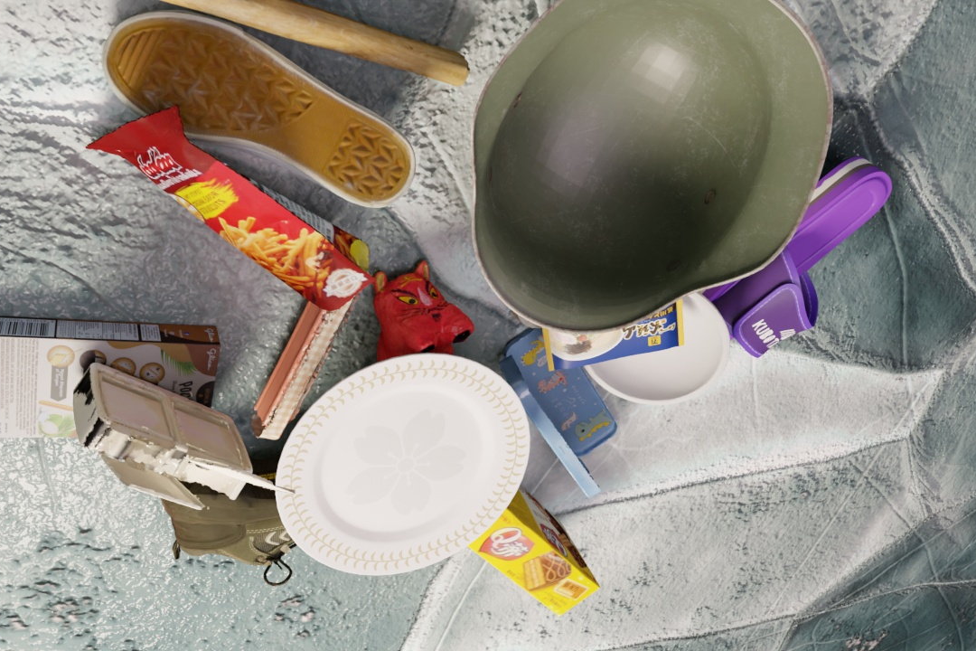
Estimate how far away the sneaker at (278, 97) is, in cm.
61.9
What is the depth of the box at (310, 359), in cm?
75.6
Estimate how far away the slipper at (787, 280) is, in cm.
84.2
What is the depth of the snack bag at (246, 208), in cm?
62.9
